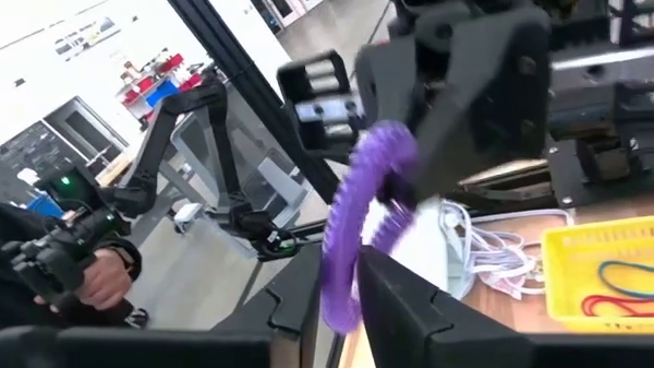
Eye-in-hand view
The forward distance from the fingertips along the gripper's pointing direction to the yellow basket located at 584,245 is 248 mm.
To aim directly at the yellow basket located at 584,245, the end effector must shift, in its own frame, down.
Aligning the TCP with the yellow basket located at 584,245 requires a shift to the right.
